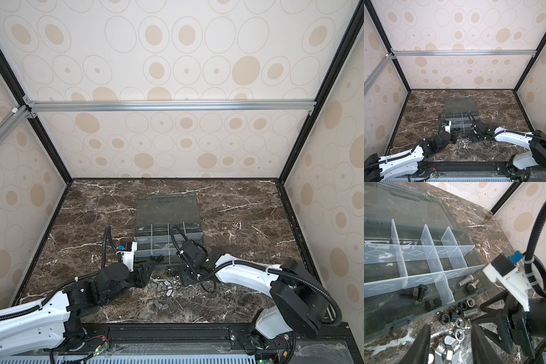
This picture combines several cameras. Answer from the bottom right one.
### Estimate how much forward motion is left before the fingertips draw even with the thin dividers at (x=375, y=253).
approx. 12.4 cm

### For a straight-on approach to the thin dividers at (x=375, y=253), what lateral and vertical repositioning does the gripper need first?
left 13.7 cm / up 3.2 cm

### Are my fingertips within 10 cm of the containers at (x=416, y=265)?
no

